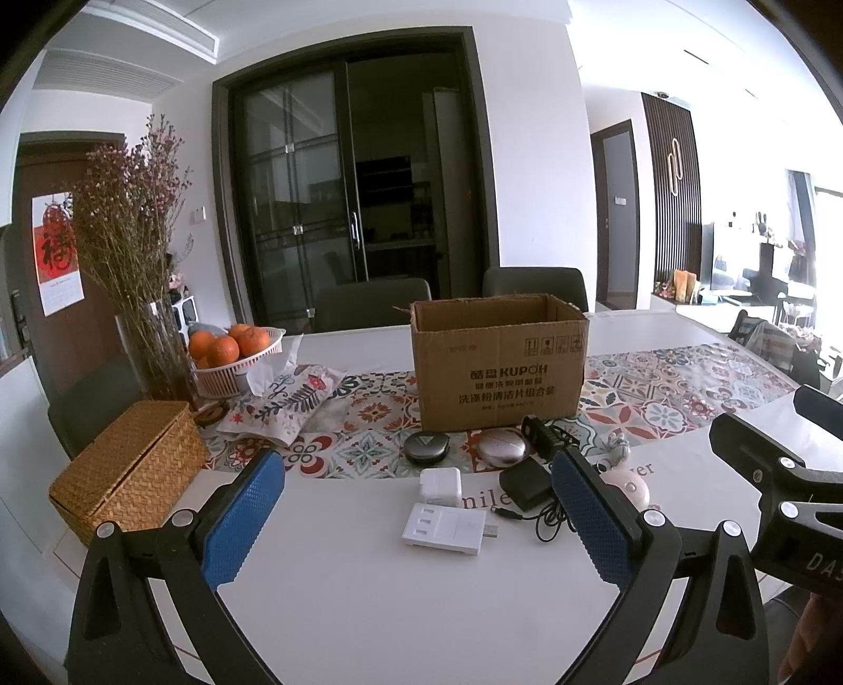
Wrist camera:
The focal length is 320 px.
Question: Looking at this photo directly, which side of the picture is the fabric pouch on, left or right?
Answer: Left

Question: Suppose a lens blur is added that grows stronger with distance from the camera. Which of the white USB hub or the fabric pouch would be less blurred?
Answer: The white USB hub

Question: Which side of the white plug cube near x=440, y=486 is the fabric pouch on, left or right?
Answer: Left

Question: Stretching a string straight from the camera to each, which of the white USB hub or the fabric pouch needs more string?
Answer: The fabric pouch

